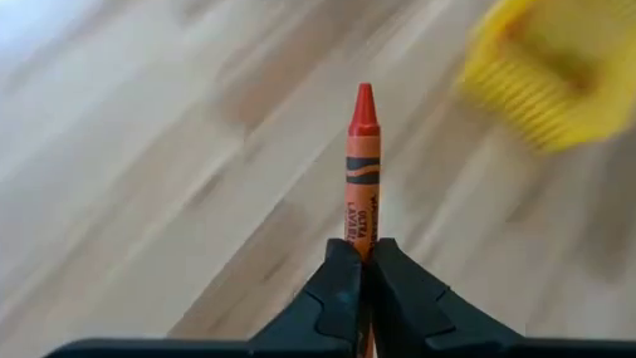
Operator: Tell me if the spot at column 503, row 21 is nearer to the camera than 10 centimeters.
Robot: No
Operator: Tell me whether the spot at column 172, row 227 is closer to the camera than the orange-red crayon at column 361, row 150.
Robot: No
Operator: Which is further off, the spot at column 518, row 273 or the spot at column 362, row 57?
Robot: spot at column 362, row 57
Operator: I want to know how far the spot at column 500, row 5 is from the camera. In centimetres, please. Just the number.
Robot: 27.5
